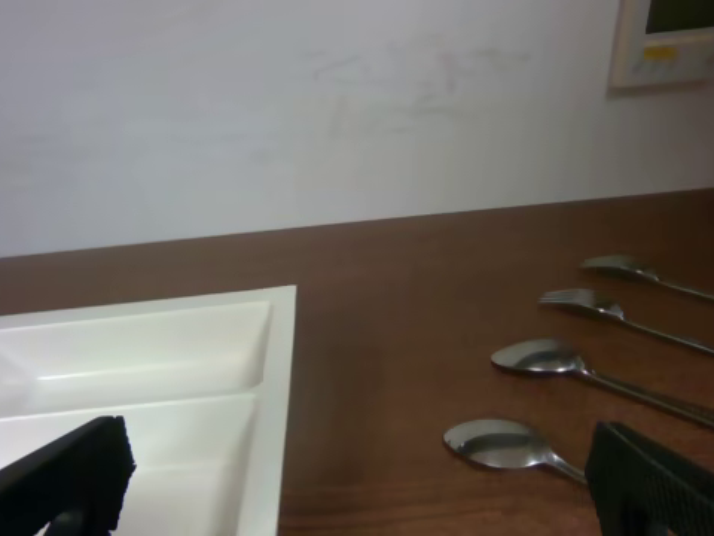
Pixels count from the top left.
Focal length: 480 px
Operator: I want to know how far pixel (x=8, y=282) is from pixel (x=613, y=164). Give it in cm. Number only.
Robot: 76.0
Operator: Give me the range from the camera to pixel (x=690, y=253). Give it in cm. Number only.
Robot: 49.7
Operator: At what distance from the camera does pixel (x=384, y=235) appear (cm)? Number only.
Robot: 59.1
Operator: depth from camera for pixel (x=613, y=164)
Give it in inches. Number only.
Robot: 24.4
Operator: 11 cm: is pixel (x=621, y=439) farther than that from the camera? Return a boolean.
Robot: false
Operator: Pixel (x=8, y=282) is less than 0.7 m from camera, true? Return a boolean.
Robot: true
